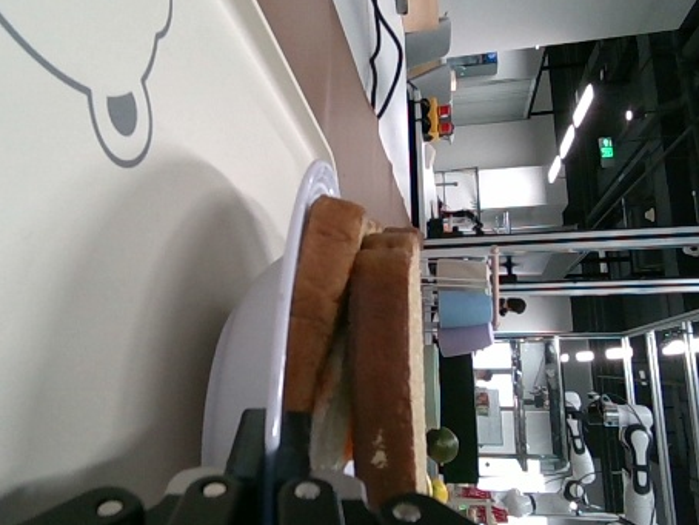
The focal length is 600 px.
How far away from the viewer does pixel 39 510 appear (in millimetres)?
132

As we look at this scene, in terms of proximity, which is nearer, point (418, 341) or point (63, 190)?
point (63, 190)

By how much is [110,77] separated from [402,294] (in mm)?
105

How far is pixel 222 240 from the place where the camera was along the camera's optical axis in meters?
0.247

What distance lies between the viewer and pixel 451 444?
3.694ft

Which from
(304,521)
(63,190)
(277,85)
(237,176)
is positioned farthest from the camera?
(277,85)

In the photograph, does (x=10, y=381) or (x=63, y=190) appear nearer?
(x=10, y=381)

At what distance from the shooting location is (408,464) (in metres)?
0.156

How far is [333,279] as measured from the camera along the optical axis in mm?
170

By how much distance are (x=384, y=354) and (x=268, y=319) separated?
35 millimetres

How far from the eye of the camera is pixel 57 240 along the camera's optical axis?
14.3 cm

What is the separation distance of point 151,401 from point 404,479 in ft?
0.268

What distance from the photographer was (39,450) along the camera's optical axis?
13.4cm

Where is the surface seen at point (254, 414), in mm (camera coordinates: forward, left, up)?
(155, 25, -40)

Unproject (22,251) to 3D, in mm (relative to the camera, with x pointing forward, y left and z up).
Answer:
(131, 74, 2)

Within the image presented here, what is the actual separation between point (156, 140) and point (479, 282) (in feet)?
3.571

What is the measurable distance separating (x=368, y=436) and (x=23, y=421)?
0.083m

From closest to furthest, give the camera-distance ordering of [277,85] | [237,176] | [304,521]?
[304,521] < [237,176] < [277,85]

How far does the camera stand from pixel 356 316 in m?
0.167

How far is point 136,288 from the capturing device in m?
0.178

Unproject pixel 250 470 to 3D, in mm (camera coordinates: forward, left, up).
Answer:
(130, 22, -45)

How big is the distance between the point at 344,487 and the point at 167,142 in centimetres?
13.0

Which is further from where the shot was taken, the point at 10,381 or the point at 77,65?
the point at 77,65
